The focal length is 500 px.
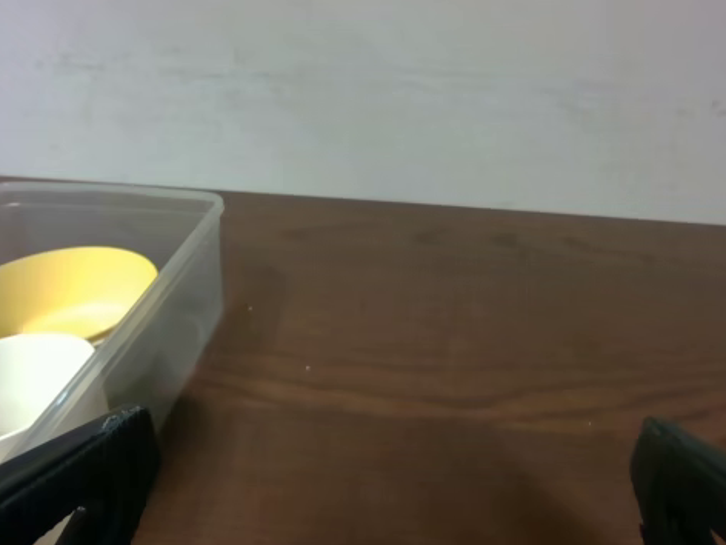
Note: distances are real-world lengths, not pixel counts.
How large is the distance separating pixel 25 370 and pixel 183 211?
143 millimetres

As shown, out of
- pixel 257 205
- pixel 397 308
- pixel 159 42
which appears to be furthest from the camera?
pixel 257 205

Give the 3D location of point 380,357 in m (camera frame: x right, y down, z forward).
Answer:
(0.014, 0.066, 0.385)

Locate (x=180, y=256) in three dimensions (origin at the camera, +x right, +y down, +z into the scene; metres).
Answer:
(-0.109, -0.010, 0.305)

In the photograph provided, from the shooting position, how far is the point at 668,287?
0.464 metres

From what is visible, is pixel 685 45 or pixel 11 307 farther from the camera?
pixel 685 45

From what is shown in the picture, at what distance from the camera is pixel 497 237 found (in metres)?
0.559

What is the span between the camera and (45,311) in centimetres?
35.1

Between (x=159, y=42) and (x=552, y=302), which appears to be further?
(x=159, y=42)

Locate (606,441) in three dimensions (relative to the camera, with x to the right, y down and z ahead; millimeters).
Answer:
(156, 108, 310)

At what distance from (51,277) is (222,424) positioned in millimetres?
158

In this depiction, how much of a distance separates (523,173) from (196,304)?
404 millimetres

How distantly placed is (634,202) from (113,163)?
0.640m

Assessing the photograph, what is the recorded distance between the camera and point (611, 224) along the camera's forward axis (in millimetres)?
588

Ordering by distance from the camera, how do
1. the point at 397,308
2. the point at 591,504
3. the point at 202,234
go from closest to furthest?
the point at 591,504 < the point at 202,234 < the point at 397,308

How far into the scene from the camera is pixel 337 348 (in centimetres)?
39.6

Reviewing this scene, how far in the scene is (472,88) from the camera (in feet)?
1.736

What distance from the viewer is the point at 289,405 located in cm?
34.4

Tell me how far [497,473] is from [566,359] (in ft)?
0.418

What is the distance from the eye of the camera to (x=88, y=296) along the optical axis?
35.7 cm

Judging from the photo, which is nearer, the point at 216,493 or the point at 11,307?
the point at 216,493

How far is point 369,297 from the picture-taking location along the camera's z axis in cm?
45.6

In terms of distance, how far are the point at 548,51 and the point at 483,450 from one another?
406 millimetres
